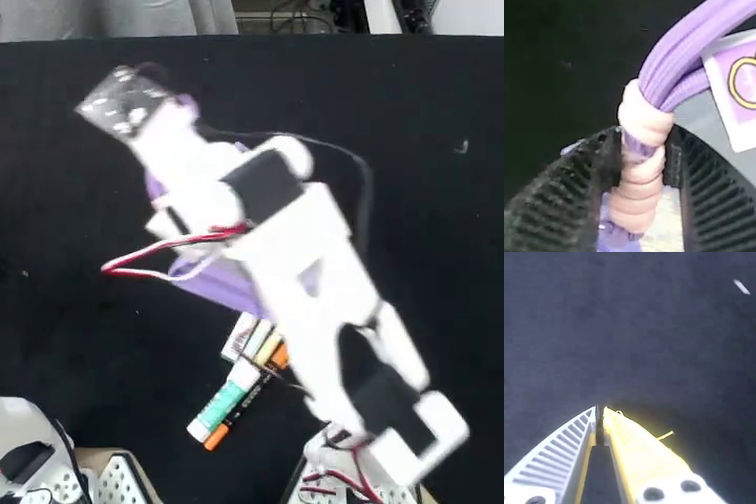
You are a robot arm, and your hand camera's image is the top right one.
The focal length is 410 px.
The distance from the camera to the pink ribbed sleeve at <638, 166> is 5 in.
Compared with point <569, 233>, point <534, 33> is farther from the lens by 7 in.
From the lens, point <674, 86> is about 5 in away.
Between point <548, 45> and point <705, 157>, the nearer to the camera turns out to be point <705, 157>.
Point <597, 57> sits 11 in from the camera.
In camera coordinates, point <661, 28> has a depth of 11 in.
